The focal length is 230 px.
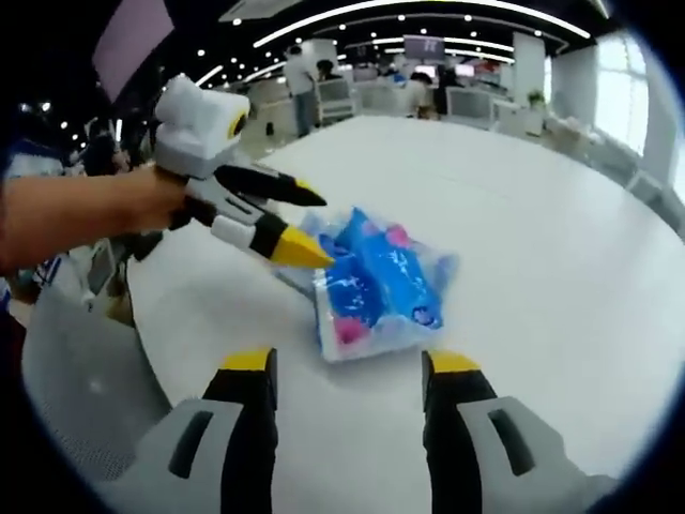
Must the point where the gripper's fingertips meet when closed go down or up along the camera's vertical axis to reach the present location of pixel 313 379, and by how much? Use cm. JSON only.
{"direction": "down", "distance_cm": 5.9}

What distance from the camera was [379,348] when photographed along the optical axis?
16.2cm

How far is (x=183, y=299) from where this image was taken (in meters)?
0.268

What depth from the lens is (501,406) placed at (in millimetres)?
51

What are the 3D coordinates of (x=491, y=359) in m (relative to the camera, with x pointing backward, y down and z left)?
(-0.165, 0.100, -0.136)

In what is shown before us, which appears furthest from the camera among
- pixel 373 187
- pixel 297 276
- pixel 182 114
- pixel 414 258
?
pixel 373 187

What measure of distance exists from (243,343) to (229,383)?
0.161 m

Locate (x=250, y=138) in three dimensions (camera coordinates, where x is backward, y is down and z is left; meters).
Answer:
(-4.374, -2.600, 2.188)

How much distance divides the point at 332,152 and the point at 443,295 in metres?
0.527

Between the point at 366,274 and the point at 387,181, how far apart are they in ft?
0.959

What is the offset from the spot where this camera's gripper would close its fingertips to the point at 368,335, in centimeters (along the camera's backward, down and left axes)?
(-3.2, 0.6, -0.5)

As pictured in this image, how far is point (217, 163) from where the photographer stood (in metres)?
0.154

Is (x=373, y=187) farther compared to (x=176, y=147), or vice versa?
(x=373, y=187)

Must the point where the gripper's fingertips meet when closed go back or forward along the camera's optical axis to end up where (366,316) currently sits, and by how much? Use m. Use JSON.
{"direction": "forward", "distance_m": 0.050}

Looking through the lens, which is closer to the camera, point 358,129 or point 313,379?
point 313,379

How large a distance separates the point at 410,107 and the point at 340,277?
8.019 feet

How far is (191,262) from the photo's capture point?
0.328m

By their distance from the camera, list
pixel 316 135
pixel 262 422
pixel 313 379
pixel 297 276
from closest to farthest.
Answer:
pixel 262 422, pixel 313 379, pixel 297 276, pixel 316 135

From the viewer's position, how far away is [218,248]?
1.126 feet

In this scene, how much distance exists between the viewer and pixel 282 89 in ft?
12.517

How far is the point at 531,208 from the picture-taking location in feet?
1.048

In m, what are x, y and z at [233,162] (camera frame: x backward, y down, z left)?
(-0.183, -0.085, 0.107)

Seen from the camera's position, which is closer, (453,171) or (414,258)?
(414,258)

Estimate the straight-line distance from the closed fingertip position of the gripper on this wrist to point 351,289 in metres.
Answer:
0.076

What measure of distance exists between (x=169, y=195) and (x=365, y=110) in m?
2.727

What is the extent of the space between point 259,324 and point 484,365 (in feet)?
0.768

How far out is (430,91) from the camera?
1902mm
